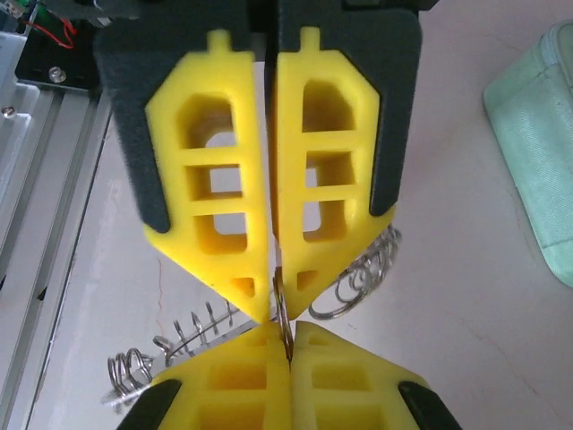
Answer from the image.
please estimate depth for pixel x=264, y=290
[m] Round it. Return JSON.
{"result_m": 0.08}

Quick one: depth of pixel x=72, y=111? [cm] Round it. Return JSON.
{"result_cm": 31}

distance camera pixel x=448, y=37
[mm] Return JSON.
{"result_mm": 431}

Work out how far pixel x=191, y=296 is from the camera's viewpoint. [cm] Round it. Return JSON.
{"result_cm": 28}

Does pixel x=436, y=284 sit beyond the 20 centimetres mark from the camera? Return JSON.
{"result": true}

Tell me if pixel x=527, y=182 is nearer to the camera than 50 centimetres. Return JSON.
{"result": true}

